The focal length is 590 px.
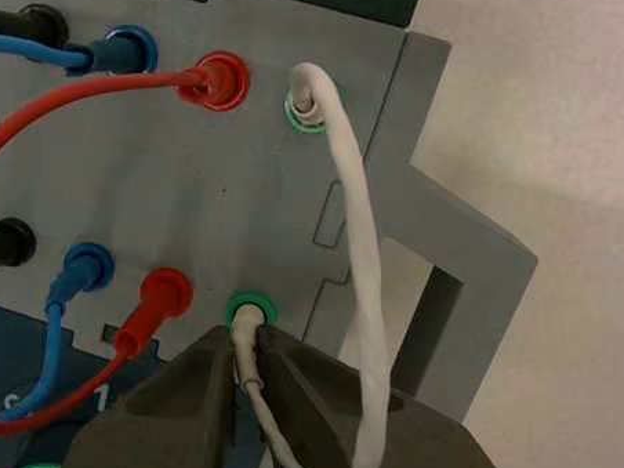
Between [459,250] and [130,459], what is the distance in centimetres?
10.2

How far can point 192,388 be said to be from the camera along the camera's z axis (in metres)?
0.095

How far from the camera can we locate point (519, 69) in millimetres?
222

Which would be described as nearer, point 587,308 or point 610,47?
point 610,47

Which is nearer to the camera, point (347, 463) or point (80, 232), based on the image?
point (347, 463)

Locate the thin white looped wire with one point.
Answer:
(362, 301)

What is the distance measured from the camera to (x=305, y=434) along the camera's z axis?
0.092 meters

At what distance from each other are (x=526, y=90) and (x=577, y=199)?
45 mm

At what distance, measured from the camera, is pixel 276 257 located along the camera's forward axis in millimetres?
152

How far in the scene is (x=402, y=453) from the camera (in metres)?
0.078

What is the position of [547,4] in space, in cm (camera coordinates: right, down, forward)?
(7.8, -7.8, 21.5)

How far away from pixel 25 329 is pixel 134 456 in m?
0.108

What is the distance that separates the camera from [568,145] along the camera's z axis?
0.229 meters

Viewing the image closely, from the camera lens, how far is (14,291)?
15.7cm

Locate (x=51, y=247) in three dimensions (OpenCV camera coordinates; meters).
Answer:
(-0.072, 0.004, 0.153)

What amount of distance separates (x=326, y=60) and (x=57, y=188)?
0.076m

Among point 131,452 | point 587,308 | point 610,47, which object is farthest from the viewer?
point 587,308

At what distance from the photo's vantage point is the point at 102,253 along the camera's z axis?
0.150m
